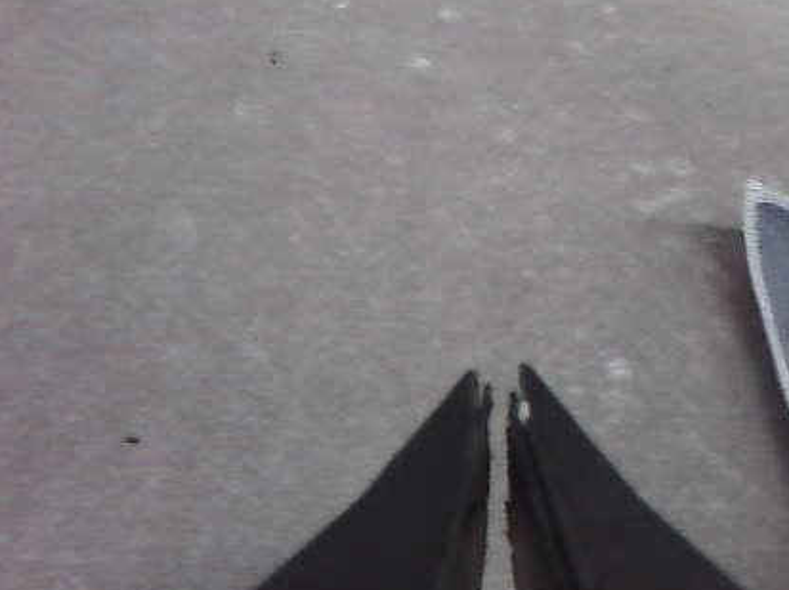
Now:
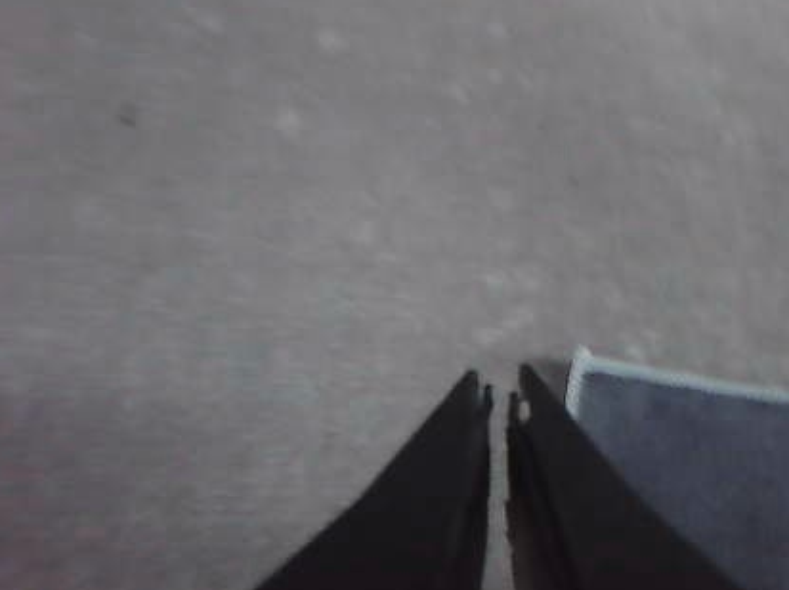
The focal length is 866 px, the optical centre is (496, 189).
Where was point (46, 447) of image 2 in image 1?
[211, 270]
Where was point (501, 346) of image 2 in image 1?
[660, 215]
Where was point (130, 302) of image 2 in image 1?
[284, 174]
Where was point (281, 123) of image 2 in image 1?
[413, 62]
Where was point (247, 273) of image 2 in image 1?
[394, 158]
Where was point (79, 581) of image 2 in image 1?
[250, 369]
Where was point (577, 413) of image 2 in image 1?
[755, 264]
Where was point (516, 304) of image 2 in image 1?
[669, 185]
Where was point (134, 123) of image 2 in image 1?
[277, 60]
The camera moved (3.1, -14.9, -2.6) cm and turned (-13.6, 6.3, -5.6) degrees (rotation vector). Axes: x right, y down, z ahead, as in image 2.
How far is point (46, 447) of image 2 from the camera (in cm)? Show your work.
Same point in image 1: (211, 270)
Lens distortion: small
Corrected for the turn = (211, 270) rotated by (13.6, -6.3, 5.6) degrees = (101, 28)
Shift in y = 28 - 447 = -419 px
Pixels from centre = 28 - 189 = -161 px
Depth = (focal length * move down - pixels from centre * move ahead) / shift = (866 * (-14.9) - (-161) * (-2.6)) / (-419) = (-12903.4 - 418.6) / (-419) = -13322 / (-419) = 31.8 cm
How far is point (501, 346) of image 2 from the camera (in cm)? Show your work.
Same point in image 1: (660, 215)
Lens distortion: small
Corrected for the turn = (660, 215) rotated by (13.6, -6.3, 5.6) degrees = (572, 20)
Shift in y = 20 - 346 = -326 px
Pixels from centre = 20 - 189 = -169 px
Depth = (focal length * move down - pixels from centre * move ahead) / shift = (866 * (-14.9) - (-169) * (-2.6)) / (-326) = (-12903.4 - 439.4) / (-326) = -13342.8 / (-326) = 40.9 cm
